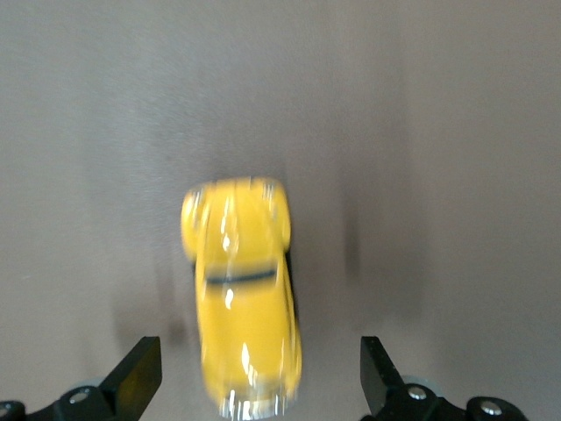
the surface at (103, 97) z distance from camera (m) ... 0.149
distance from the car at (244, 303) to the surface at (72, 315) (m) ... 0.087
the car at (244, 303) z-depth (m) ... 0.130
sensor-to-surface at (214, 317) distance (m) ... 0.132
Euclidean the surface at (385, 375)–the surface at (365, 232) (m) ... 0.070
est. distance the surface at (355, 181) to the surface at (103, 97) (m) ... 0.121
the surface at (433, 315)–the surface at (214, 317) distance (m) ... 0.114
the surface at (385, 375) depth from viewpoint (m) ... 0.115
